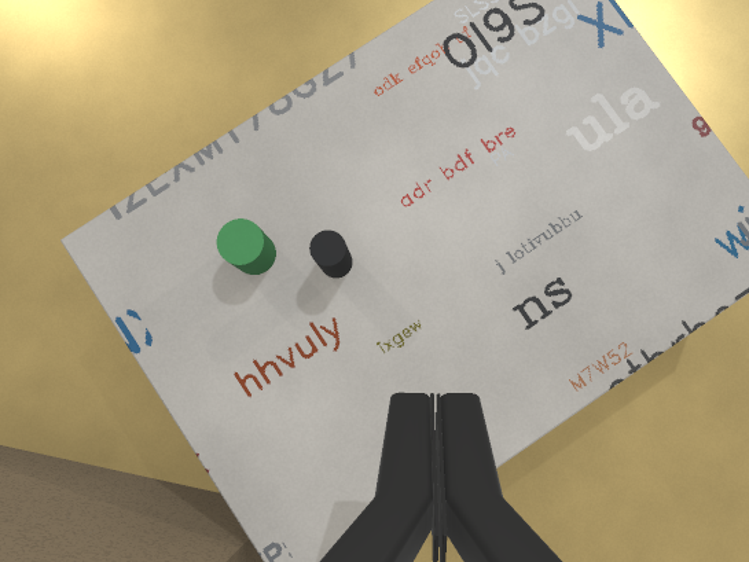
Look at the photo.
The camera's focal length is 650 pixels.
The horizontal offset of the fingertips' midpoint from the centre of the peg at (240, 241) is 67 millimeters.
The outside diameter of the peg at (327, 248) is 10 millimeters.
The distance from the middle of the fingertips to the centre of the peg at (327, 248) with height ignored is 49 millimeters.
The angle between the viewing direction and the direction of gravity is 9°.
